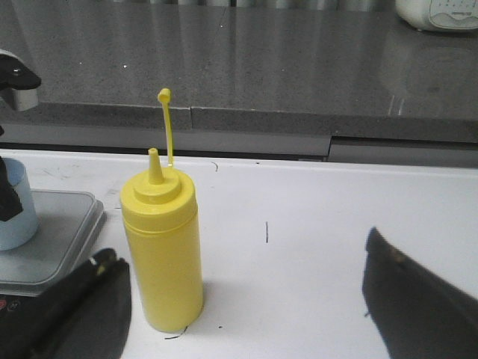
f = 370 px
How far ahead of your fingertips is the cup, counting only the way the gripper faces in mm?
249 millimeters.

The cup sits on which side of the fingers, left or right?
Left.

